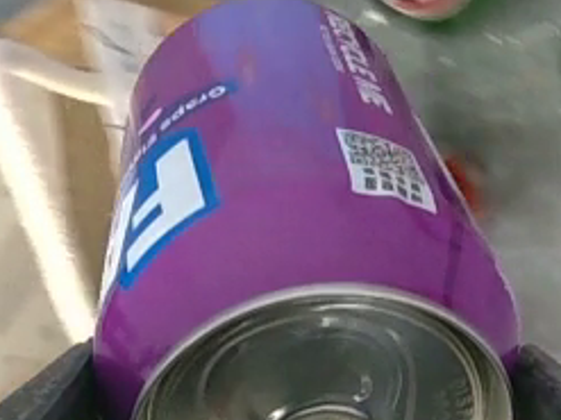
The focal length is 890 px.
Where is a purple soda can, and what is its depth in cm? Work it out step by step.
Pixel: (307, 334)
Edges: (101, 384), (465, 202)
Span in pixels = √((465 − 101)² + (384 − 202)²) = 407 px
Actual span ≈ 6.0 cm
Depth = focal length × actual span ÷ span in pixels = 890 × 6.0 ÷ 407 = 13.1 cm
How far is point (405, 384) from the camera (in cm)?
12.7
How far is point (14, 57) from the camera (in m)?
0.276
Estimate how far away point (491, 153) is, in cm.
46.5
